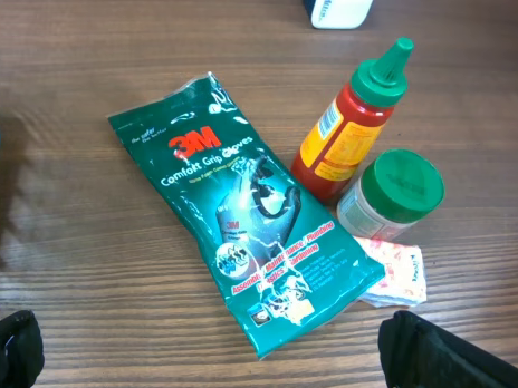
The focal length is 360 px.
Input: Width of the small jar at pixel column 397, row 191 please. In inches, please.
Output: approximately 2.4 in
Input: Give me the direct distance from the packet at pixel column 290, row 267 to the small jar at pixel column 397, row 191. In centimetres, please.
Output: approximately 11.2 cm
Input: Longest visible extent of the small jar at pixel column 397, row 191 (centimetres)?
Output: approximately 9.3 cm
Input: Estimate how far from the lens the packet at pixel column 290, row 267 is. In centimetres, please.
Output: approximately 32.1 cm
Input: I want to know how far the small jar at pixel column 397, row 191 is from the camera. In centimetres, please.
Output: approximately 30.9 cm
